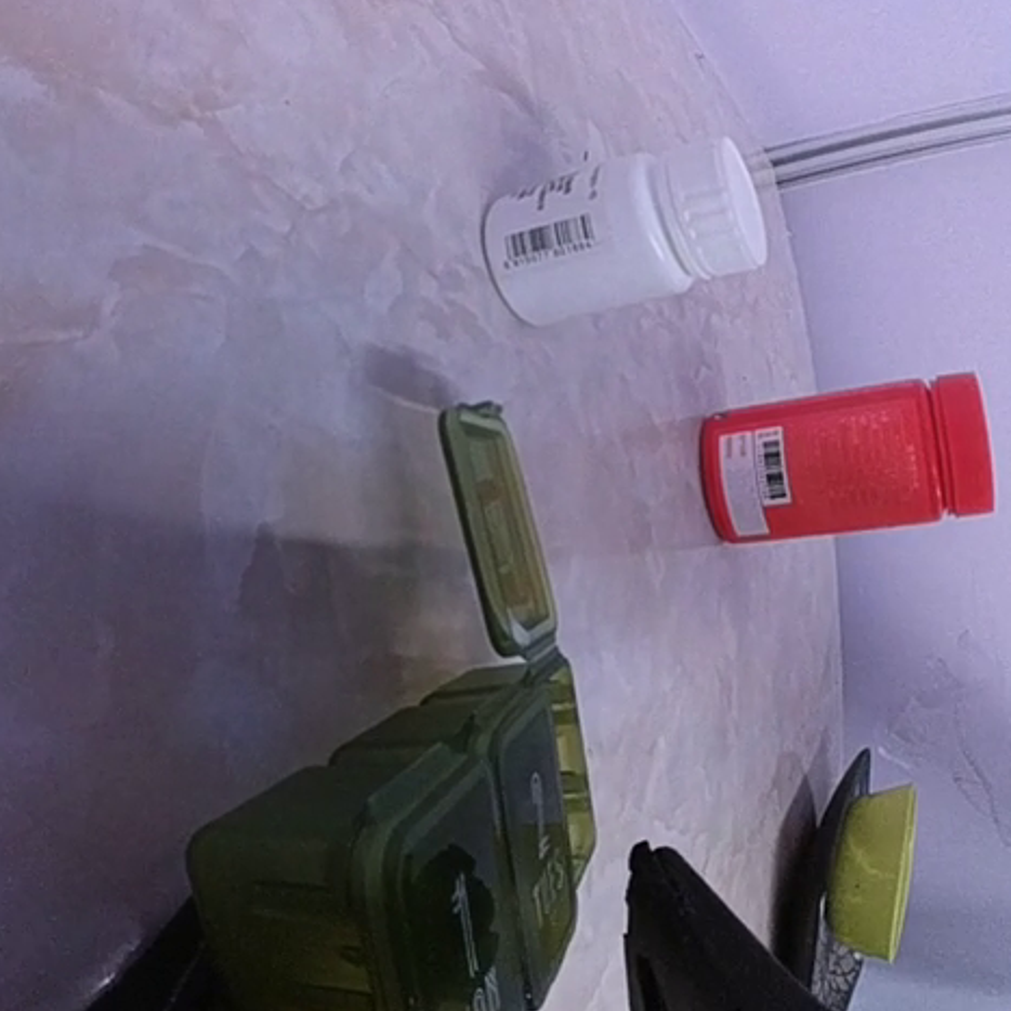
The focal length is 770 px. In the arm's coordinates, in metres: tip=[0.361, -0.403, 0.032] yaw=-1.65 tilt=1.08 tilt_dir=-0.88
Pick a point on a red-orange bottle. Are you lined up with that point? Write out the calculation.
Red-orange bottle: at (882, 455)
Where the gripper would land if lowered straight down: (449, 888)
Offset right in the picture: about 0.184 m
Offset up in the picture: about 0.092 m
Picture right, in the arm's axes = (cos(yaw), sin(yaw)) = (cos(-1.65), sin(-1.65)) = (-0.079, -0.997)
Picture up, in the arm's axes = (-sin(yaw), cos(yaw)) = (0.997, -0.079)
Move = offset right * picture right + offset up * picture up = 0.184 * (-0.079, -0.997) + 0.092 * (0.997, -0.079) = (0.077, -0.191) m
Target = tip + move = (0.361, -0.403) + (0.077, -0.191) = (0.438, -0.594) m
Length of the move = sqrt(0.077^2 + (-0.191)^2) = 0.206 m
Lined up (within 0.02 m)? 0.206 >= 0.02, so no
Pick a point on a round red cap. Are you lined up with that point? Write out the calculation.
Round red cap: at (964, 434)
Where the gripper would land if lowered straight down: (449, 888)
Offset right in the picture: about 0.184 m
Offset up in the picture: about 0.094 m
Picture right, in the arm's axes = (cos(yaw), sin(yaw)) = (cos(-1.65), sin(-1.65)) = (-0.079, -0.997)
Picture up, in the arm's axes = (-sin(yaw), cos(yaw)) = (0.997, -0.079)
Move = offset right * picture right + offset up * picture up = 0.184 * (-0.079, -0.997) + 0.094 * (0.997, -0.079) = (0.079, -0.191) m
Target = tip + move = (0.361, -0.403) + (0.079, -0.191) = (0.440, -0.594) m
Length of the move = sqrt(0.079^2 + (-0.191)^2) = 0.207 m
Lined up (within 0.02 m)? 0.207 >= 0.02, so no
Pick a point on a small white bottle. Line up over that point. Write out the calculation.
Small white bottle: at (618, 232)
Where the gripper would land if lowered straight down: (449, 888)
Offset right in the picture: about 0.047 m
Offset up in the picture: about 0.115 m
Picture right, in the arm's axes = (cos(yaw), sin(yaw)) = (cos(-1.65), sin(-1.65)) = (-0.079, -0.997)
Picture up, in the arm's axes = (-sin(yaw), cos(yaw)) = (0.997, -0.079)
Move = offset right * picture right + offset up * picture up = 0.047 * (-0.079, -0.997) + 0.115 * (0.997, -0.079) = (0.111, -0.056) m
Target = tip + move = (0.361, -0.403) + (0.111, -0.056) = (0.472, -0.459) m
Length of the move = sqrt(0.111^2 + (-0.056)^2) = 0.124 m
Lined up before moving (within 0.02 m)? 0.124 >= 0.02, so no
